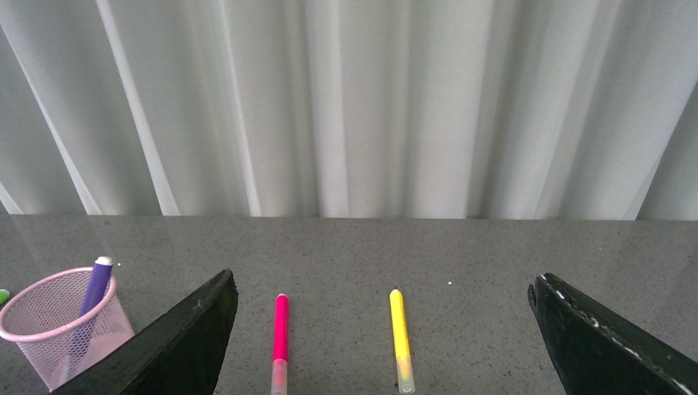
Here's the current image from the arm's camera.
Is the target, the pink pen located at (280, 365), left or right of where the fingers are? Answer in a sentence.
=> To bring the tool in line with the pink pen located at (280, 365), nudge it left.
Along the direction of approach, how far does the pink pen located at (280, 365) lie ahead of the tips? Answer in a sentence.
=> To be level with the pink pen located at (280, 365), the gripper must still advance 0.120 m.
